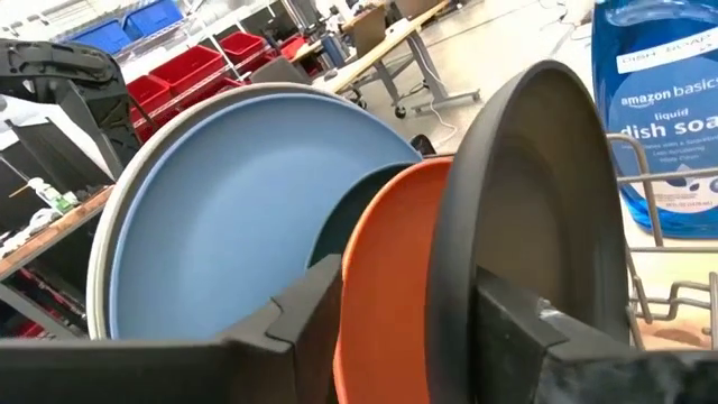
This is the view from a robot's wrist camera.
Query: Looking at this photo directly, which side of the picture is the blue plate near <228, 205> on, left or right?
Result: left
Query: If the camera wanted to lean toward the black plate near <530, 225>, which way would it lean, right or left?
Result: right
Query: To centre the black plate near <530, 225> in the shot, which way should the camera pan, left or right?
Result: right
